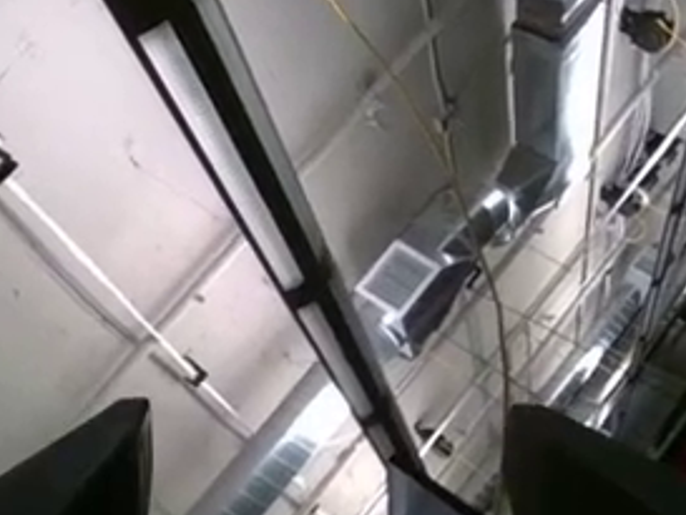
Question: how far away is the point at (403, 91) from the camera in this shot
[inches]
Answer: 150.8 in or so.

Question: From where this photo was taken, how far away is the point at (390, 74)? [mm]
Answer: Approximately 3668 mm.

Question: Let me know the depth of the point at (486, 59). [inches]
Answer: That's 170.1 in.

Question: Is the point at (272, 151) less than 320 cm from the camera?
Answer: yes

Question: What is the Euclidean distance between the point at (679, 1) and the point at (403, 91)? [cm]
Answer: The distance is about 233.8 cm.

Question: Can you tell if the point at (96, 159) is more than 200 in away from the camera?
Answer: no

